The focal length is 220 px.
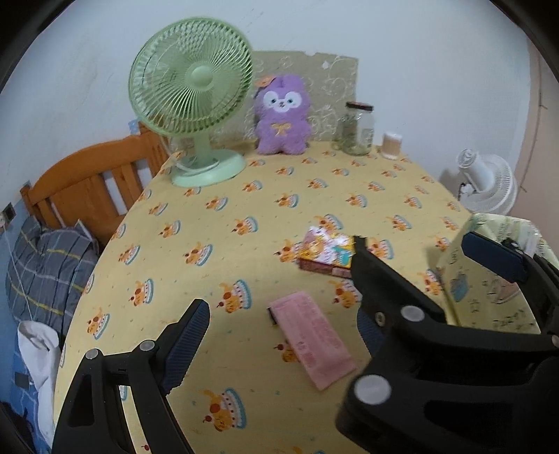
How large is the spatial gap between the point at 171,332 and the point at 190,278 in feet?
0.533

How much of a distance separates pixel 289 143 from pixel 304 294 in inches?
15.63

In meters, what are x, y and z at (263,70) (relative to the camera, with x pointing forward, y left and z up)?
(0.431, 0.049, 0.460)

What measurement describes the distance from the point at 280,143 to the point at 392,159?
12.39 inches

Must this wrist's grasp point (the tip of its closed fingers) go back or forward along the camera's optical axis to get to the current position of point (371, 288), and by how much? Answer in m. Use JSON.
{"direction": "back", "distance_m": 0.055}

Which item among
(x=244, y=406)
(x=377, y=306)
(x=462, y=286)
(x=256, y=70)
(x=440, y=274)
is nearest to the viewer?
(x=377, y=306)

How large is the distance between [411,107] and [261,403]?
0.806 metres

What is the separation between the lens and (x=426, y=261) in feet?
0.794

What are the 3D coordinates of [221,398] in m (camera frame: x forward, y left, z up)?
(0.139, 0.050, -0.127)

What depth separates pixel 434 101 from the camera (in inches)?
18.52

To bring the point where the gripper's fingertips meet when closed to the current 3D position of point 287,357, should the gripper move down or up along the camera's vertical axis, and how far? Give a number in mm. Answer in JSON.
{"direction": "down", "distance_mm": 63}

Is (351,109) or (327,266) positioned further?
(351,109)

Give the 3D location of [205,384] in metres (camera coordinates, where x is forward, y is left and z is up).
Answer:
(0.147, 0.065, -0.120)

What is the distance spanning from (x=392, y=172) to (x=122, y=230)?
0.573 metres

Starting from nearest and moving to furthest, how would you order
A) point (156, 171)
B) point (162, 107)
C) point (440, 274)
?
1. point (440, 274)
2. point (162, 107)
3. point (156, 171)

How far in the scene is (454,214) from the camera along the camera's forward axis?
32.3 centimetres

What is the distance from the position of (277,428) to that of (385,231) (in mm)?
279

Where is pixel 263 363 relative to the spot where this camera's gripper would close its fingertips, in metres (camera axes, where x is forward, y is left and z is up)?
(0.034, 0.016, -0.067)

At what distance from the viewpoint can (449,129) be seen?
53.6 cm

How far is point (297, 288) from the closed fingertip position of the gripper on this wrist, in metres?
0.094

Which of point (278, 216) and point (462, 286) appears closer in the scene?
point (462, 286)

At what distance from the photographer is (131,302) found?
203 millimetres

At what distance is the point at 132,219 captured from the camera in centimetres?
32.3

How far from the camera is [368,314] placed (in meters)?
0.075

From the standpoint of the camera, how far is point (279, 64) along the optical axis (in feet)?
1.384

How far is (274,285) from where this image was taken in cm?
22.6

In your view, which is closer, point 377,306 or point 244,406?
point 377,306
